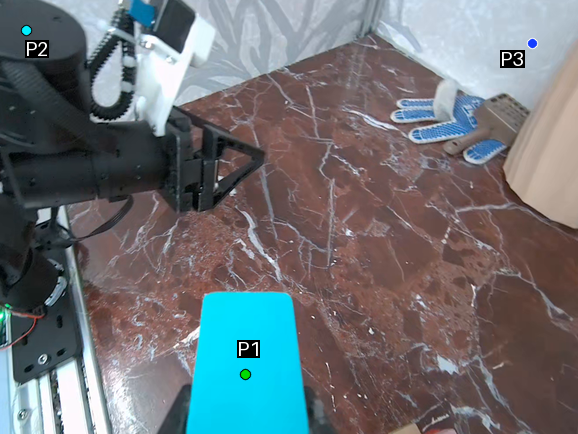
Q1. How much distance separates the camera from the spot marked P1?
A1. 8.1 centimeters.

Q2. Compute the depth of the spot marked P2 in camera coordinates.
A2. Depth: 14.0 centimeters.

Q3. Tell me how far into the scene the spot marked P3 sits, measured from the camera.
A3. Looks like 54.6 centimeters.

